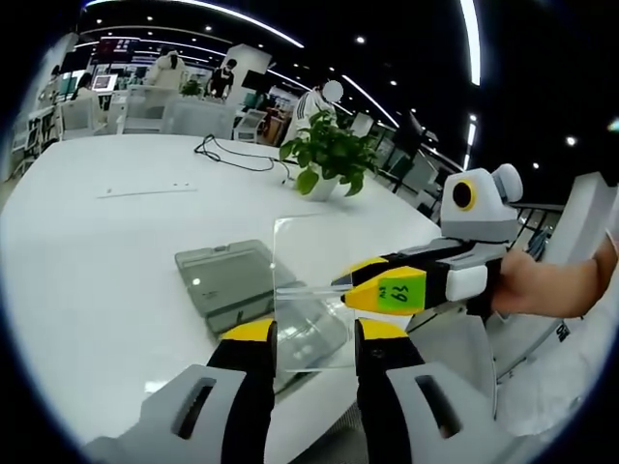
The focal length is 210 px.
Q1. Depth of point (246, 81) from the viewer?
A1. 275.4 cm.

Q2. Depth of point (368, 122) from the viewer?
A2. 503.3 cm.

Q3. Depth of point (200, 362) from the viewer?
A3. 17.4 cm.

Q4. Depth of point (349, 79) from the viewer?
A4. 411.0 cm.

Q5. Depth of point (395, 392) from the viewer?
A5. 4.4 cm.

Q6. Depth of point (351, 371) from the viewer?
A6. 24.4 cm.

